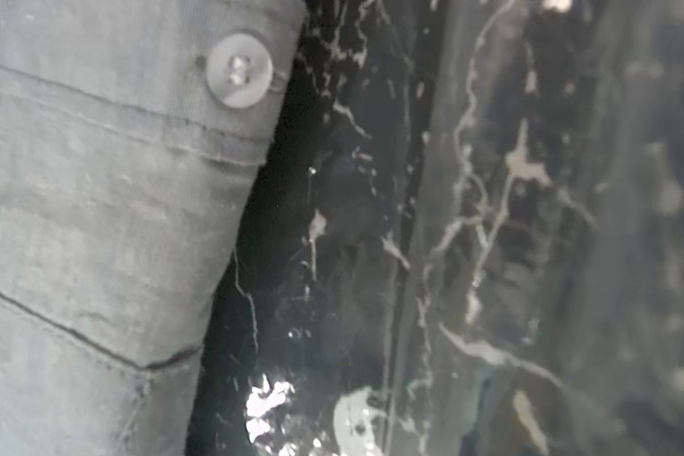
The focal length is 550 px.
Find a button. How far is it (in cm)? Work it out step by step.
Pixel: (239, 68)
Endpoints: (208, 87), (270, 55)
Apparent size = √((270 - 208)² + (87 - 55)²) = 70 px
Physical size ≈ 1.3 cm
Distance from the camera = focal length · physical size / apparent size = 550 · 1.3 / 70 = 10.2 cm
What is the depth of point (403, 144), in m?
0.110
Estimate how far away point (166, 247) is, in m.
0.110
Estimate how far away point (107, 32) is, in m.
0.104
